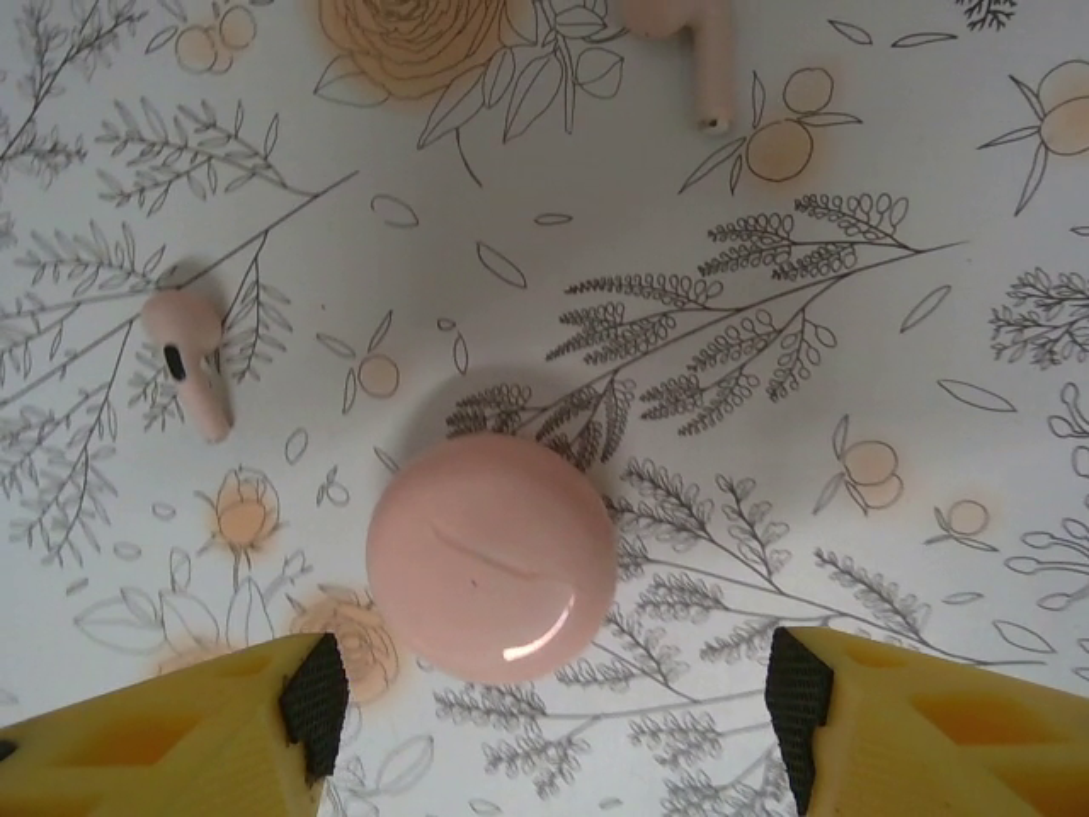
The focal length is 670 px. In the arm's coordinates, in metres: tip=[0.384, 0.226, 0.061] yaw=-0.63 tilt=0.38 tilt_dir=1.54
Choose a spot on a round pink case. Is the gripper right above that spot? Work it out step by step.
Round pink case: pixel (490, 554)
Spot straight below the gripper: (587, 590)
Error right in the picture ≈ -0.017 m
Error up in the picture ≈ 0.006 m
Picture right, in the arm's axes = (cos(yaw), sin(yaw)) = (cos(-0.63), sin(-0.63)) = (0.808, -0.589)
Picture up, in the arm's axes = (-sin(yaw), cos(yaw)) = (0.589, 0.808)
Move = error right × picture right + error up × picture up = -0.017 × (0.808, -0.589) + 0.006 × (0.589, 0.808) = (-0.010, 0.015) m
New position = tip + move = (0.384, 0.226) + (-0.010, 0.015) = (0.374, 0.241) m
Length of the move = √((-0.010)² + 0.015²) = 0.018 m
Lined up (within 0.02 m)? 0.018 < 0.02, so yes
